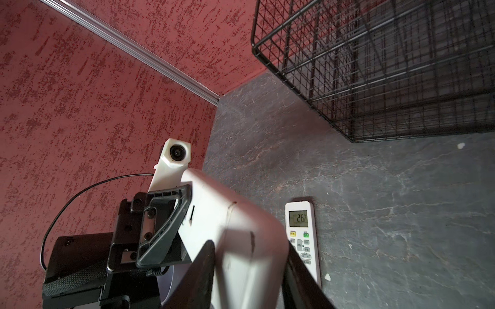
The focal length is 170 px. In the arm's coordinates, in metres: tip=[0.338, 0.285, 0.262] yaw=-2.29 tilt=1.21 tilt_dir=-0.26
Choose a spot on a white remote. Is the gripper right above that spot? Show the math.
White remote: at (299, 213)
Where the gripper would land: (242, 249)
Offset right in the image: about -0.101 m (measured in the arm's xy plane; from this camera angle, the point appears right of the landing spot)
Offset up in the image: about 0.064 m
Image right, in the arm's axes = (cos(yaw), sin(yaw)) = (cos(-2.29), sin(-2.29)) = (-0.659, -0.752)
Image up, in the arm's axes = (-sin(yaw), cos(yaw)) = (0.752, -0.659)
Move = offset right * image right + offset up * image up = -0.101 * (-0.659, -0.752) + 0.064 * (0.752, -0.659) = (0.115, 0.034) m
Target = tip + move = (0.338, 0.285) + (0.115, 0.034) = (0.453, 0.319) m
Distance to move = sqrt(0.115^2 + 0.034^2) = 0.120 m
Lined up (within 0.02 m)? 0.120 >= 0.02, so no
